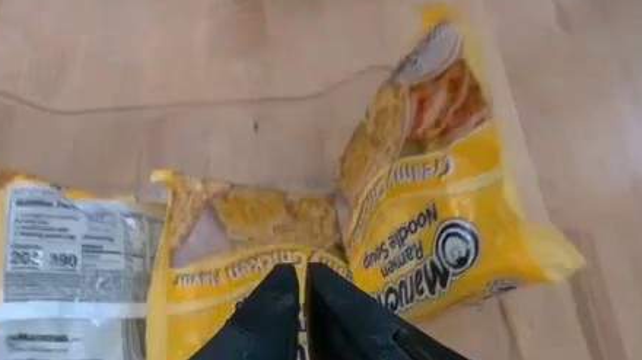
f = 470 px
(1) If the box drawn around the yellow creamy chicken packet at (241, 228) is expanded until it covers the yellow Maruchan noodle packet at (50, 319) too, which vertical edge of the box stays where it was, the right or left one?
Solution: right
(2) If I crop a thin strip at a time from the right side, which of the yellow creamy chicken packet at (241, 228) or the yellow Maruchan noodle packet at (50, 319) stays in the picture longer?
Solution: the yellow Maruchan noodle packet
